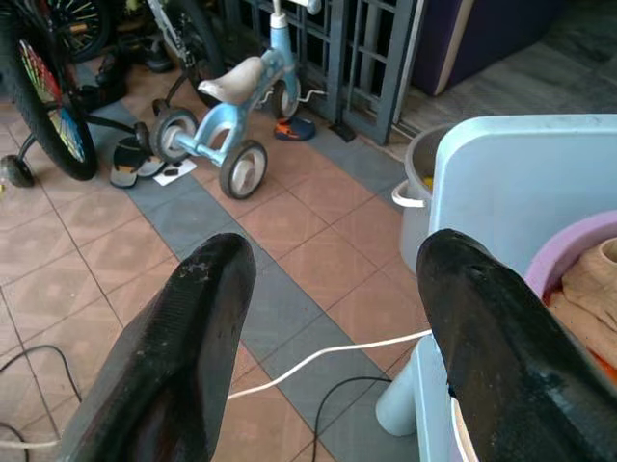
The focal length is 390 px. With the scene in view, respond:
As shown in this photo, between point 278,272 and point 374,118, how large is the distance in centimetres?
65.8

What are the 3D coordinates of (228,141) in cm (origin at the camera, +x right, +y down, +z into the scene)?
(-24.5, -26.0, 115.7)

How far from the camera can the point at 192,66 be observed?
4.448 ft

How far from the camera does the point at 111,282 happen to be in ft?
3.335

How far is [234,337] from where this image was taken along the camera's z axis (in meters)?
0.088

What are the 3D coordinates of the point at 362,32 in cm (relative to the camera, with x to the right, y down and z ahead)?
(15.3, -59.8, 118.3)

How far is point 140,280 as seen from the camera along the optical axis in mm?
1021

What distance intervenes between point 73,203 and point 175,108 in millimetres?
427

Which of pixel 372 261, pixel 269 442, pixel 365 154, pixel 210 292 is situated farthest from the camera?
pixel 365 154

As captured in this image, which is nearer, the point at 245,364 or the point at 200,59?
the point at 245,364

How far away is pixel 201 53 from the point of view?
130.9cm

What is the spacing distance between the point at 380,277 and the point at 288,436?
0.439m

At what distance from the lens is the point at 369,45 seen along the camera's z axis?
3.875 feet

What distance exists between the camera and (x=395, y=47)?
1.108 m

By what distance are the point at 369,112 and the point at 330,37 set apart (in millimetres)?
277

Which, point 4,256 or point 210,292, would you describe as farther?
point 4,256

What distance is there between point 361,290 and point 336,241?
0.165m

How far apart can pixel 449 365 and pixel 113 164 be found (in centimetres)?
135.5

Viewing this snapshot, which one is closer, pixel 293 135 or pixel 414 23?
pixel 414 23

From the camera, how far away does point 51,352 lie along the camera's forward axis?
901 mm

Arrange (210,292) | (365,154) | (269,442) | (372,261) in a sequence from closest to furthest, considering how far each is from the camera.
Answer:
1. (210,292)
2. (269,442)
3. (372,261)
4. (365,154)

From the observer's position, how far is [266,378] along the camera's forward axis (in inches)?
34.22

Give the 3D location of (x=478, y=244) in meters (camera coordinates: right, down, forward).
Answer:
(0.040, 0.004, 0.094)
